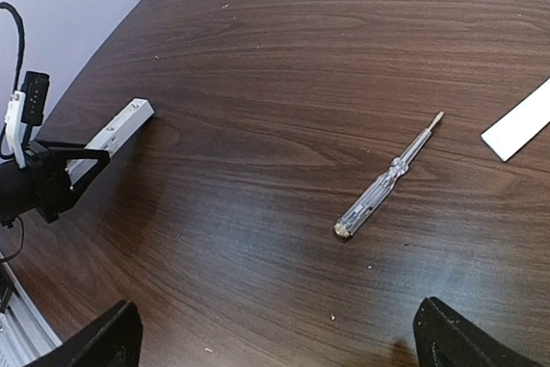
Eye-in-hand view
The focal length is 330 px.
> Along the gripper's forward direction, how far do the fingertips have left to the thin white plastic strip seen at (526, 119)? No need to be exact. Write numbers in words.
fourteen centimetres
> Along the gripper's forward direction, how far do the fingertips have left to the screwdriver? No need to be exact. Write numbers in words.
fourteen centimetres
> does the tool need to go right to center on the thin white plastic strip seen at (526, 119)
yep
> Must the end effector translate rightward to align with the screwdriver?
yep
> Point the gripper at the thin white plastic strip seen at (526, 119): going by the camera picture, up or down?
up
